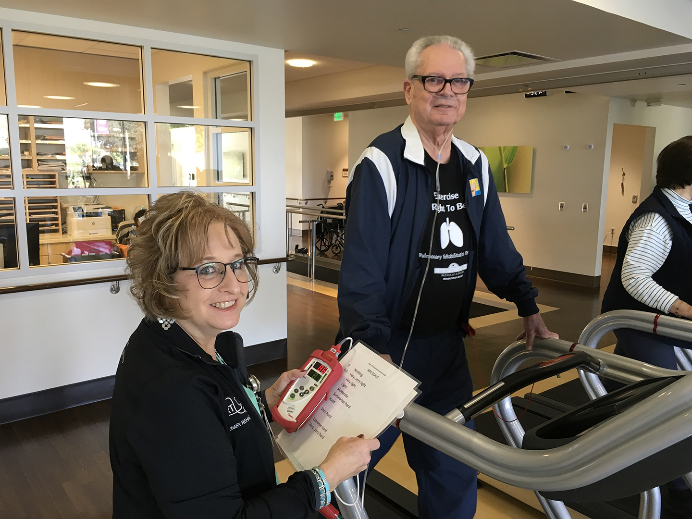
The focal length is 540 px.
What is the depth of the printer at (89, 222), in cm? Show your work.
Edges: (66, 220), (111, 220)
Real span ≈ 30.8 cm
Span in pixels = 111 - 66 = 45 px
Depth = focal length × real span / span in pixels = 540 × 30.8 / 45 = 369.6 cm
